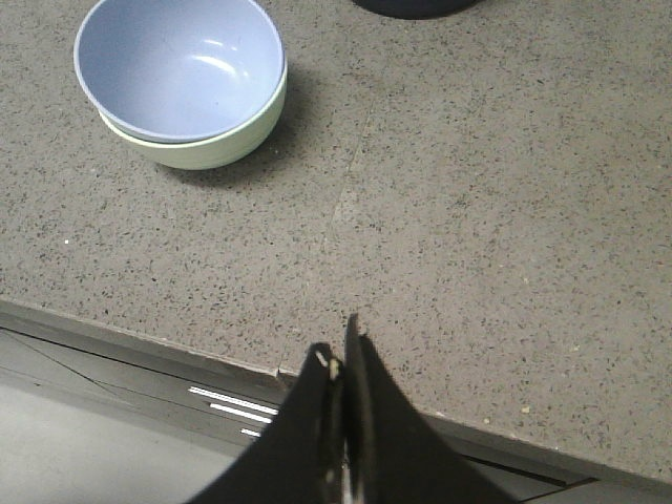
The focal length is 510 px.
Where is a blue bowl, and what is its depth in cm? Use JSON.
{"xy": [175, 70], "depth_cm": 38.0}
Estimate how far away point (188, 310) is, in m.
0.323
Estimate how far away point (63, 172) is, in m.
0.388
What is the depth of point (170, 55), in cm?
37.8
